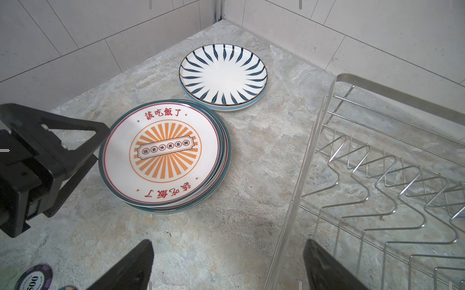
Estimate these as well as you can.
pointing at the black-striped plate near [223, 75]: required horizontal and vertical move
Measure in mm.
Right by 3 millimeters, up by 73 millimeters

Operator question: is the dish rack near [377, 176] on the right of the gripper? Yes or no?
Yes

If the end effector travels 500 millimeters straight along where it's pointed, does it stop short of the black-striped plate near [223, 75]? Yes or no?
No

